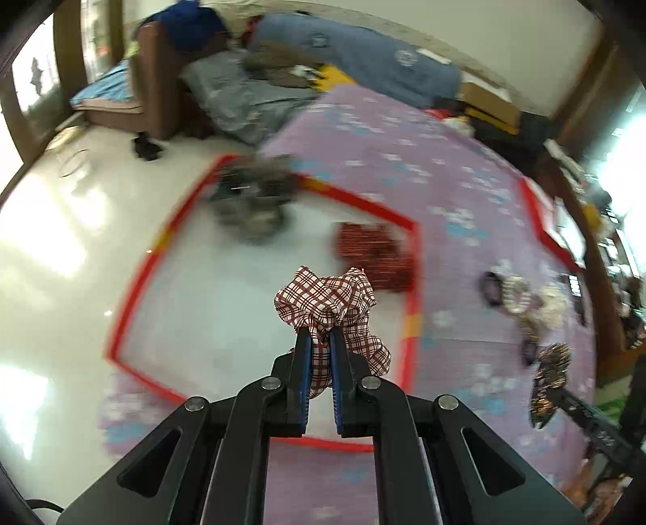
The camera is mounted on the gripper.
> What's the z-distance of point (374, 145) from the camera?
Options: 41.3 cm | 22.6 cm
41.3 cm
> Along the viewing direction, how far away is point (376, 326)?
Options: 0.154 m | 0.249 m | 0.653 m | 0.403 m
0.249 m
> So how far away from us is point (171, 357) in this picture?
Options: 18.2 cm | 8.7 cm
18.2 cm
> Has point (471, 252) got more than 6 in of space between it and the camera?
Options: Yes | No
Yes
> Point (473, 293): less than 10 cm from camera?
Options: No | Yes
No
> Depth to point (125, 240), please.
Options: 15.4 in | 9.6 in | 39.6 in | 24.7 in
39.6 in
